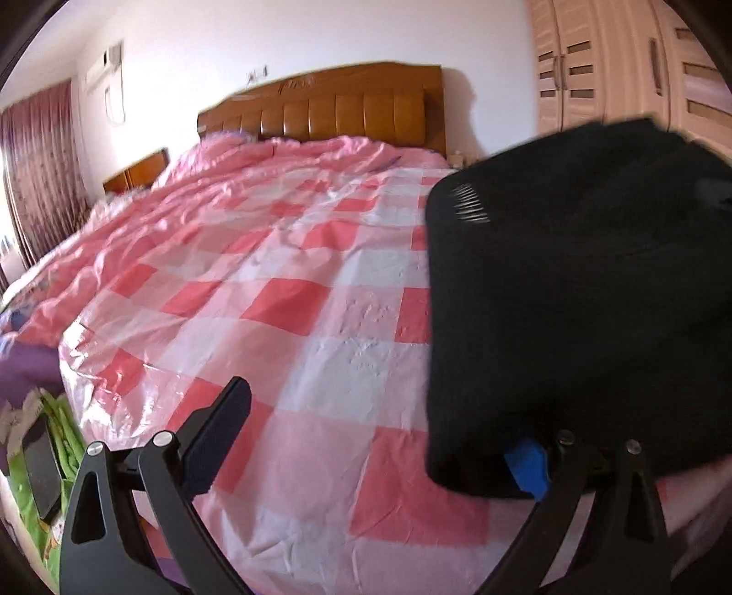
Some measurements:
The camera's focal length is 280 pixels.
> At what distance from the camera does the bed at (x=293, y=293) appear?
0.214 m.
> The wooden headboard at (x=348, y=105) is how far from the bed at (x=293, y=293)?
1.582 m.
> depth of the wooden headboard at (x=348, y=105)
1.337 m.
